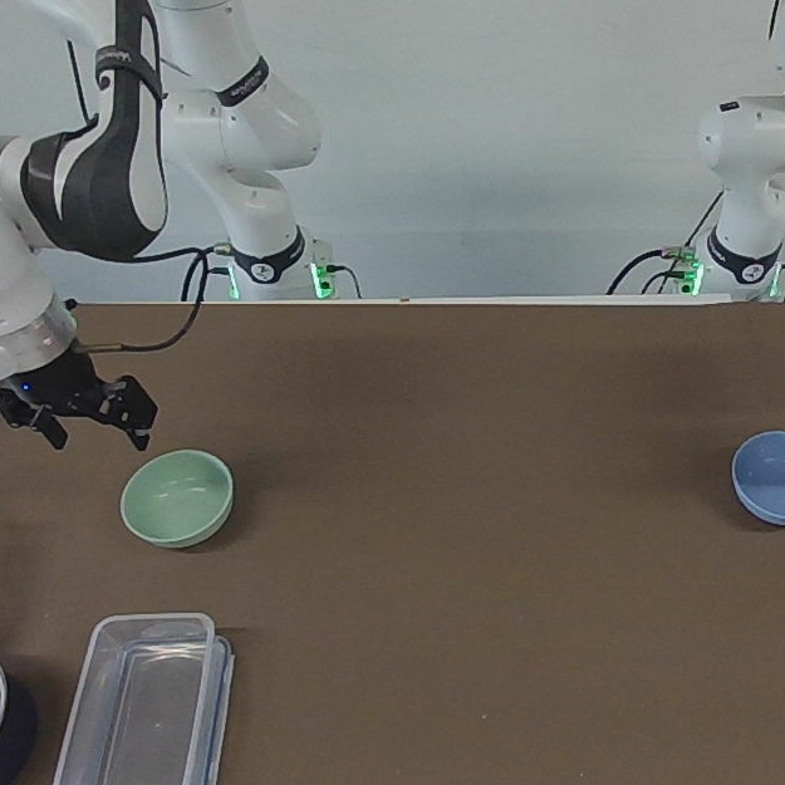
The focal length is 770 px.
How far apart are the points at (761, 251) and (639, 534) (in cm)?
57.7
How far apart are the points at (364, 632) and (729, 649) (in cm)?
43.5
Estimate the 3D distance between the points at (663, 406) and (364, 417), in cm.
43.5
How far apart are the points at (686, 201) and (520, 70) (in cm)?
52.0
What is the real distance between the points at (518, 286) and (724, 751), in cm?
144.0
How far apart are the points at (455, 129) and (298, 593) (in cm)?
114.6
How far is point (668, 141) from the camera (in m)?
1.72
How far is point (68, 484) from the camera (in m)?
1.03
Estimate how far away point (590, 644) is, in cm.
91.9
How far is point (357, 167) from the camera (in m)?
1.74
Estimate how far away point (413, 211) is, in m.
1.84
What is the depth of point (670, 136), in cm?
170.2
